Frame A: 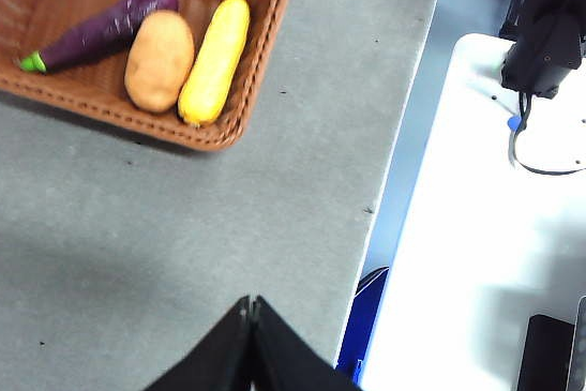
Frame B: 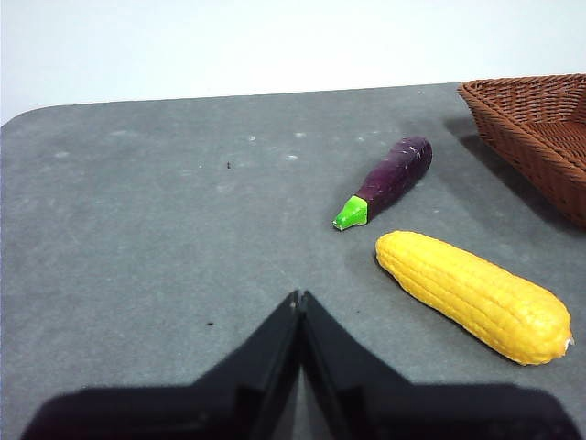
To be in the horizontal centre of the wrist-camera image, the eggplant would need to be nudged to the left.
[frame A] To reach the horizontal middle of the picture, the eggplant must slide right.
